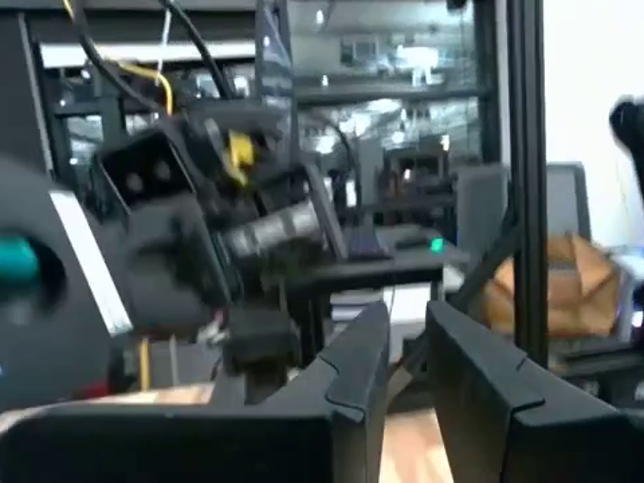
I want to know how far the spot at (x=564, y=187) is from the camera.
Roughly 1.52 m.
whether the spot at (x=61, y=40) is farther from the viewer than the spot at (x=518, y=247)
Yes.
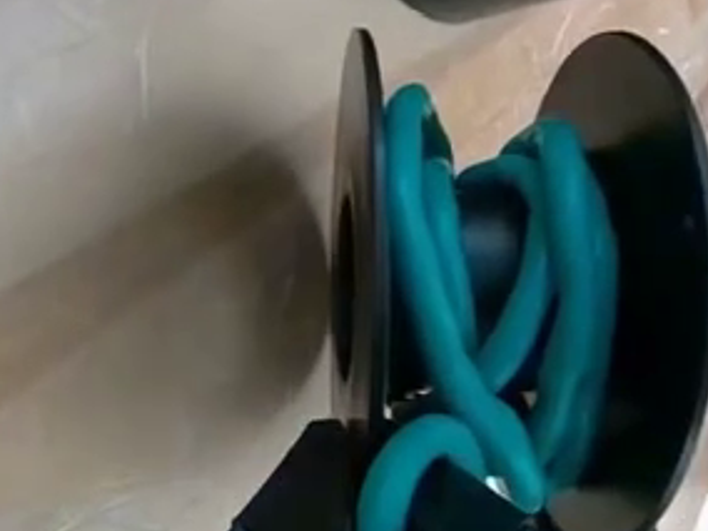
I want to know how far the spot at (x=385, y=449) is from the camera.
Roughly 0.09 m.
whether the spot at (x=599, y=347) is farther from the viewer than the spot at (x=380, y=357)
Yes.
